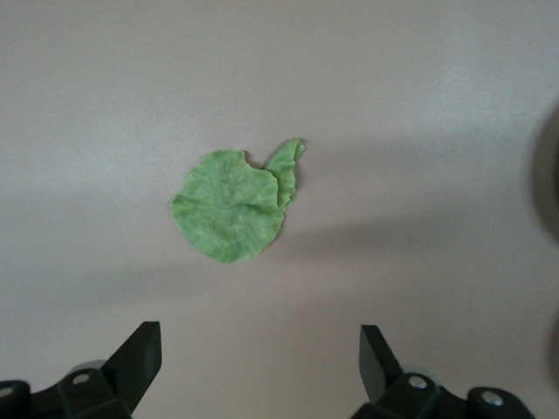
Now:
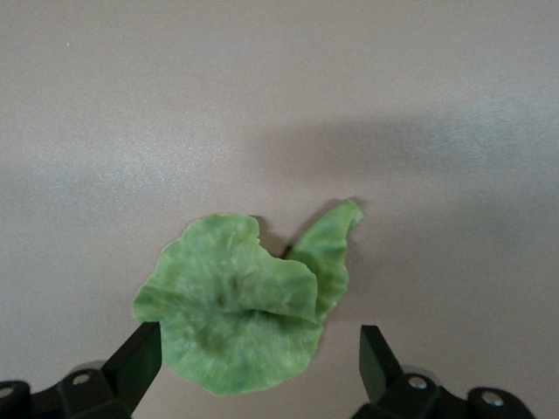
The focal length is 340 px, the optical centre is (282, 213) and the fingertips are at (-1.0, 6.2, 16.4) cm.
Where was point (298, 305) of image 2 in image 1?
[267, 198]
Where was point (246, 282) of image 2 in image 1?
[238, 187]
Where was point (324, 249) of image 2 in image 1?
[282, 166]
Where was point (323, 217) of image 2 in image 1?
[281, 149]
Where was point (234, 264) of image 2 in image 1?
[230, 178]
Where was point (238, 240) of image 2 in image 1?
[233, 164]
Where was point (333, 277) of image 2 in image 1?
[286, 181]
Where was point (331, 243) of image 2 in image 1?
[286, 163]
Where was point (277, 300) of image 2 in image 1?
[256, 194]
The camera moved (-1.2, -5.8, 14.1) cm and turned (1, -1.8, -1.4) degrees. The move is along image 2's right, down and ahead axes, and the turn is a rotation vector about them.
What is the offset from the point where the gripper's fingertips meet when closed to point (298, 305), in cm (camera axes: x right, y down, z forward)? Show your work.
In image 1: (267, 198)
Lens distortion: small
Without the rotation = (267, 198) rotated by (-1, 1.8, 1.4) degrees = (278, 204)
Parallax in y = 204 - 305 = -101 px
Pixels from centre = 204 - 213 = -9 px
Depth = (focal length * move down - pixels from centre * move ahead) / parallax = (340 * (-5.8) - (-9) * 14.1) / (-101) = (-1972 - (-126.9)) / (-101) = -1845.1 / (-101) = 18.3 cm
Right of the camera = (x - centre x) * depth / focal length = (298 - 282) * 18.3 / 340 = 0.9 cm
Down from the camera = (y - centre y) * depth / focal length = (305 - 213) * 18.3 / 340 = 5.0 cm
Offset = (right, down, depth) - fingertips = (0.9, 5.0, 18.3) - (-1.0, 6.2, 16.4) = (1.9, -1.2, 1.9) cm
Between the fingers? no
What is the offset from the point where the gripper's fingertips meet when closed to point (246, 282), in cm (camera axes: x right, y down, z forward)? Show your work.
In image 1: (238, 187)
Lens distortion: small
Without the rotation = (238, 187) rotated by (-1, 1.8, 1.4) degrees = (249, 192)
Parallax in y = 192 - 282 = -90 px
Pixels from centre = 192 - 213 = -21 px
Depth = (focal length * move down - pixels from centre * move ahead) / parallax = (340 * (-5.8) - (-21) * 14.1) / (-90) = (-1972 - (-296.1)) / (-90) = -1675.9 / (-90) = 18.6 cm
Right of the camera = (x - centre x) * depth / focal length = (246 - 282) * 18.6 / 340 = -2.0 cm
Down from the camera = (y - centre y) * depth / focal length = (282 - 213) * 18.6 / 340 = 3.8 cm
Offset = (right, down, depth) - fingertips = (-2.0, 3.8, 18.6) - (-1.0, 6.2, 16.4) = (-1.0, -2.4, 2.2) cm
Between the fingers? no
